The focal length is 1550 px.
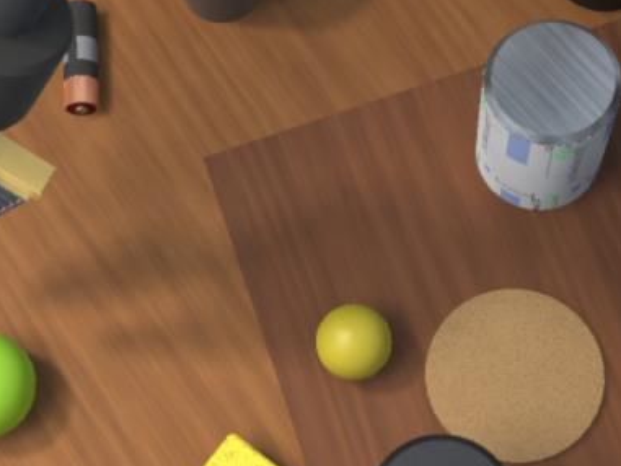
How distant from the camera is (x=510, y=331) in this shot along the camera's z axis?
0.889 metres

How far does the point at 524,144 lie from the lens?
0.823m

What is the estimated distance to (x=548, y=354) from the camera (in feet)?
2.897

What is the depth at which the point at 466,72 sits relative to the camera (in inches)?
37.29

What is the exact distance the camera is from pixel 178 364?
0.900 meters

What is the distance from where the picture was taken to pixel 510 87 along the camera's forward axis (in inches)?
32.40
